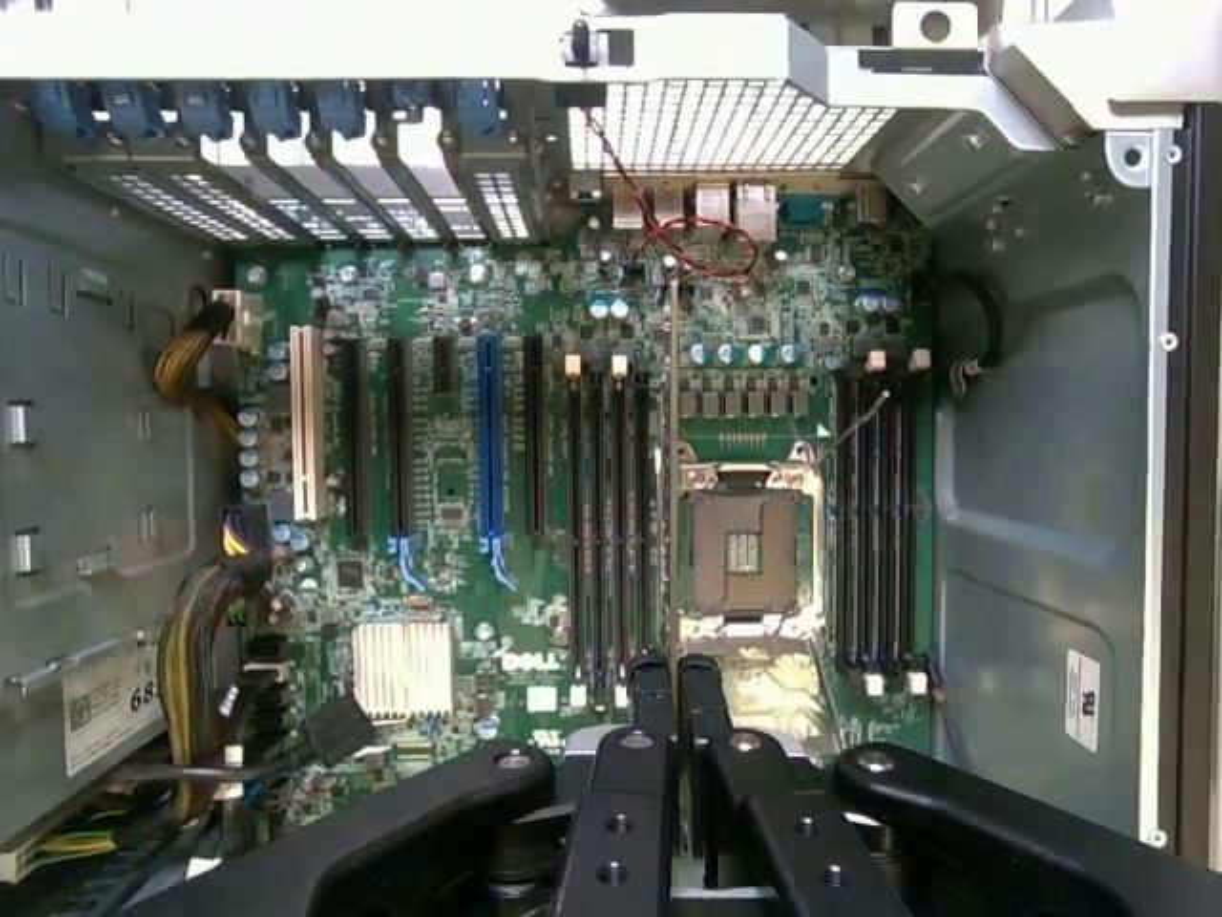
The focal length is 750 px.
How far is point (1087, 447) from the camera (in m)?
0.244
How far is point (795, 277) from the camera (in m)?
0.348
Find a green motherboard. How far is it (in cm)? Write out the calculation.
Pixel: (541, 463)
Endpoints: (268, 539), (931, 468)
Size in pixels = √((931 − 268)² + (539 − 468)²) = 667 px
Physical size ≈ 30.6 cm
Depth = focal length × physical size / size in pixels = 750 × 30.6 / 667 = 34.4 cm
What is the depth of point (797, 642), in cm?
34.7
